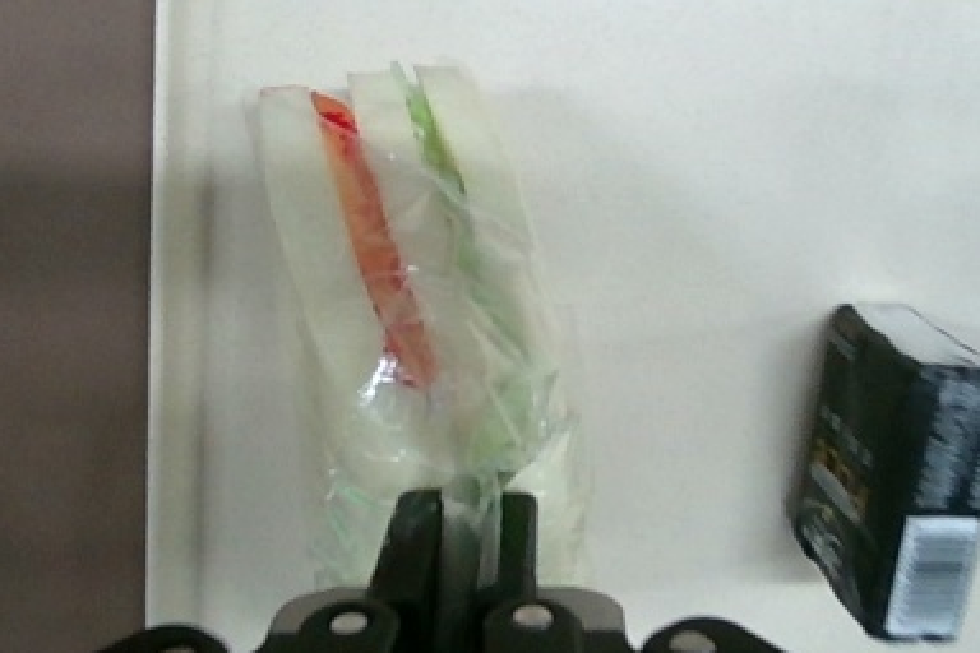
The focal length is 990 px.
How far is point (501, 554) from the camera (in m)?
0.14
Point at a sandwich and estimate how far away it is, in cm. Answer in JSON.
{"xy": [419, 317], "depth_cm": 18.3}
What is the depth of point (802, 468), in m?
0.29
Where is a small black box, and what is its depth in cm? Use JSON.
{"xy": [907, 470], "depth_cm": 24.4}
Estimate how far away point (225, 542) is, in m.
0.27
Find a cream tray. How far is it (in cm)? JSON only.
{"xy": [787, 75], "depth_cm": 26.8}
